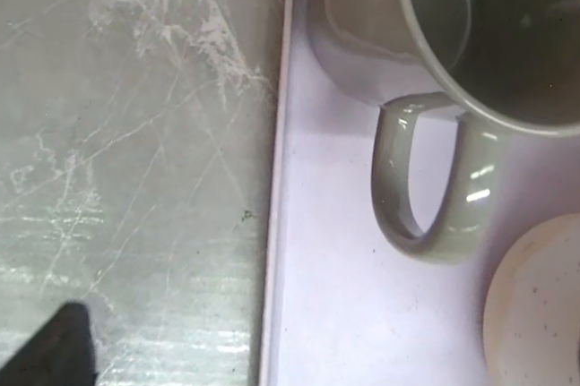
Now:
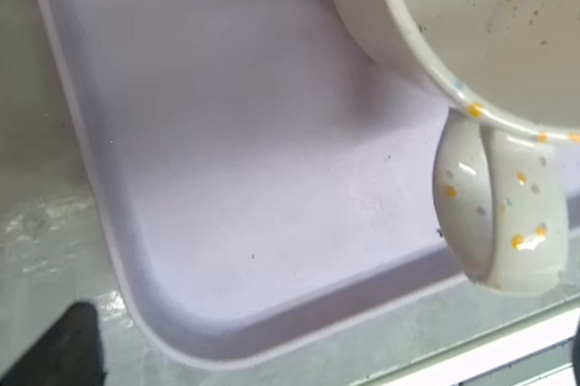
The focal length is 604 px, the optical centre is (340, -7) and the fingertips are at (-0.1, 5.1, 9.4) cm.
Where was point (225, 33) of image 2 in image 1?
[385, 335]
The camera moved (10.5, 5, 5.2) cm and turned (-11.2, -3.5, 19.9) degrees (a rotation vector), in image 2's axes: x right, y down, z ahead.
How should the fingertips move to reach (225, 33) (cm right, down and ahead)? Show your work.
Match in image 1: (385, 335)
Lens distortion: small
Corrected for the turn = (385, 335) rotated by (11.2, 3.5, -19.9) degrees = (503, 160)
Disparity in x = 503 - 225 = 278 px
Pixels from centre = 503 - 340 = 163 px
Depth = (focal length * move right - pixels from centre * move ahead) / disparity = (604 * 10.5 - 163 * 5.2) / 278 = (6342 - 847.6) / 278 = 5494.4 / 278 = 19.8 cm
Right of the camera = (x - centre x) * depth / focal length = (225 - 340) * 19.8 / 604 = -3.8 cm
Down from the camera = (y - centre y) * depth / focal length = (33 - (-7)) * 19.8 / 604 = 1.3 cm
Offset = (right, down, depth) - fingertips = (-3.8, 1.3, 19.8) - (-0.1, 5.1, 9.4) = (-3.7, -3.8, 10.4) cm
Would closing now pinch that exact spot? no
